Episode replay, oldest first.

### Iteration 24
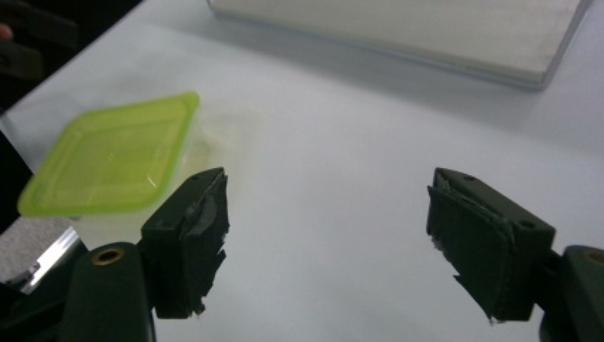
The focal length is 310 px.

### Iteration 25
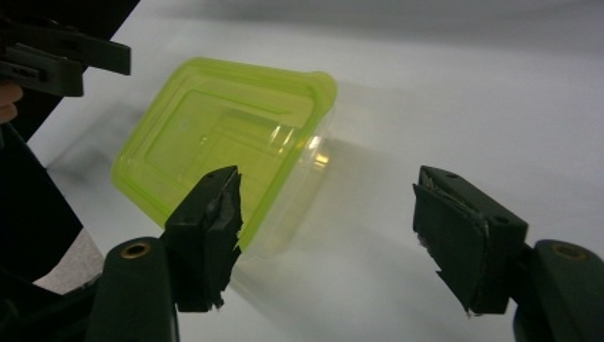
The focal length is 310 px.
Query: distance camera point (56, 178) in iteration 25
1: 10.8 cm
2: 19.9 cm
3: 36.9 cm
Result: 3
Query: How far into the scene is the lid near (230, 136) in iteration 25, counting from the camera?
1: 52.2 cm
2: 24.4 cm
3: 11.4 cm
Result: 2
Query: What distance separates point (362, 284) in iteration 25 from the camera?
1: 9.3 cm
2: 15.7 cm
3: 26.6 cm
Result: 2
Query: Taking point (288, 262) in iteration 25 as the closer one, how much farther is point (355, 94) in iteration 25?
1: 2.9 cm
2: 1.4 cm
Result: 1
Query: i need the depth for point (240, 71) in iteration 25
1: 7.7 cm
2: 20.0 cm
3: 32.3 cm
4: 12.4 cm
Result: 2
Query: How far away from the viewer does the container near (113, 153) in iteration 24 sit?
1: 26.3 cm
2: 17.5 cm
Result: 1
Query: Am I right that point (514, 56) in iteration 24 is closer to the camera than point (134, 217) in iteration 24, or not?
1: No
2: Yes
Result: 2
